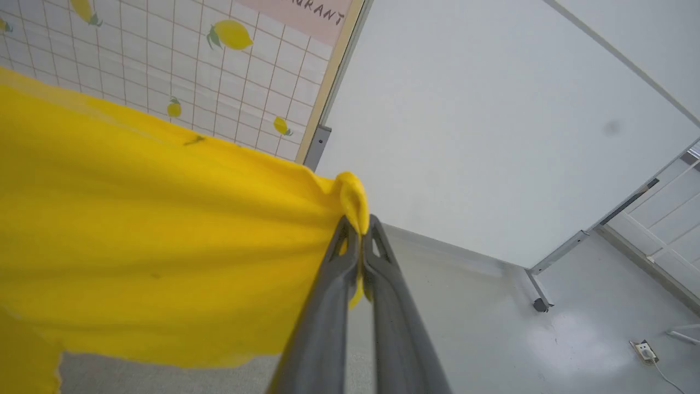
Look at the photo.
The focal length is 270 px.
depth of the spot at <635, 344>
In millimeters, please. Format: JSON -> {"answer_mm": 1241}
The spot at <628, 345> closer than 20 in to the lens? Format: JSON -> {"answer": false}
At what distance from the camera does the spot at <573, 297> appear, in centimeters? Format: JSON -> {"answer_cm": 135.9}
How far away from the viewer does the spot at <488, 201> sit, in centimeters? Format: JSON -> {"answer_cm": 101.6}
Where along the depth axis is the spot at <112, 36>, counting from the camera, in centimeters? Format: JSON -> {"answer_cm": 50.9}
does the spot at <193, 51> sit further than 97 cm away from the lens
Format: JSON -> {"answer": false}
